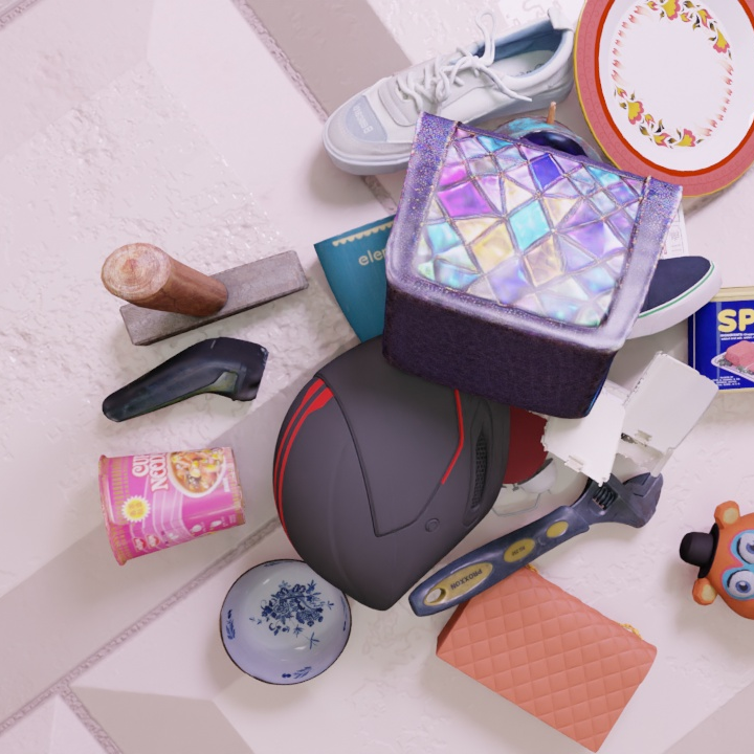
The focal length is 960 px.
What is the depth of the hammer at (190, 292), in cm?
72.4
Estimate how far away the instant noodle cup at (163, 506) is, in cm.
83.3
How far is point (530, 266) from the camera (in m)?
0.670
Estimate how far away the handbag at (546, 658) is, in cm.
88.4
